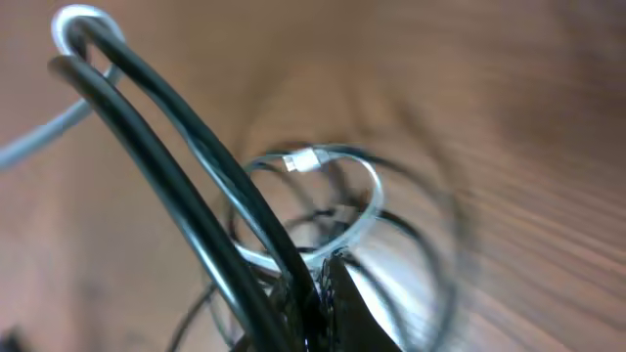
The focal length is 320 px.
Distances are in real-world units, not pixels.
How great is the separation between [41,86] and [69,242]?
0.242 meters

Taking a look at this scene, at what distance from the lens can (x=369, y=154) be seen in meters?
0.225

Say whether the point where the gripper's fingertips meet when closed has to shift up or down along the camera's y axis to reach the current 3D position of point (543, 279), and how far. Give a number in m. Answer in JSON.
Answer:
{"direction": "down", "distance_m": 0.023}

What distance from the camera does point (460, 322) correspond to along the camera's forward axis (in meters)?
0.193

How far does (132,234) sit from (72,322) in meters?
0.178

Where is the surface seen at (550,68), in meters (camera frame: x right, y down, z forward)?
(0.134, -0.059, 0.175)

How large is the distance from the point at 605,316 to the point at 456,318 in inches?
2.81

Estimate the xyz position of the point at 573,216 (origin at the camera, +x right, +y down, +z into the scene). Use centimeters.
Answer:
(14.1, 2.3, 16.8)

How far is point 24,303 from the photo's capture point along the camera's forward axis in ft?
1.567

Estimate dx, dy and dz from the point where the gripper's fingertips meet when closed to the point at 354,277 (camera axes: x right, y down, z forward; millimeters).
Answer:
(32, 39, 132)

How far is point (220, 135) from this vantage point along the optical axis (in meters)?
0.293

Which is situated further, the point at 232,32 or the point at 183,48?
the point at 183,48

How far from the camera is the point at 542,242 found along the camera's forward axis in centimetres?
17.5

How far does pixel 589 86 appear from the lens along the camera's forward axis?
16.7cm

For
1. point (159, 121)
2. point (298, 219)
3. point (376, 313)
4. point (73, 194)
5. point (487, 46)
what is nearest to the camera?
point (487, 46)

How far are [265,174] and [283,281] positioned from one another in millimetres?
193

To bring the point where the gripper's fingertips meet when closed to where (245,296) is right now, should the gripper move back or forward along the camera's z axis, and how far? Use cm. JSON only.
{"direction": "back", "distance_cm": 3.6}

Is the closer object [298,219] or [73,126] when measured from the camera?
[298,219]

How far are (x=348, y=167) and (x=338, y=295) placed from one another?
0.164 meters

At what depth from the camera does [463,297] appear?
0.193 m

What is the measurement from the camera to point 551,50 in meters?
0.175

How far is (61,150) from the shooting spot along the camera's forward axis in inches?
17.22

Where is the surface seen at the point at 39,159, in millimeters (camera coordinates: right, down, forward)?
(-402, -22, 467)

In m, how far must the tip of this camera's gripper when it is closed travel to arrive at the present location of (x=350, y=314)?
0.032

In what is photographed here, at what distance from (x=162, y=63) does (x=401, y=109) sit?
262 millimetres

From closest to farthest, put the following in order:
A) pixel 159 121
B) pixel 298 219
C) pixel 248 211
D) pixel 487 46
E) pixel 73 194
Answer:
pixel 248 211 → pixel 487 46 → pixel 298 219 → pixel 159 121 → pixel 73 194

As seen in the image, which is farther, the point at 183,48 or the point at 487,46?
the point at 183,48
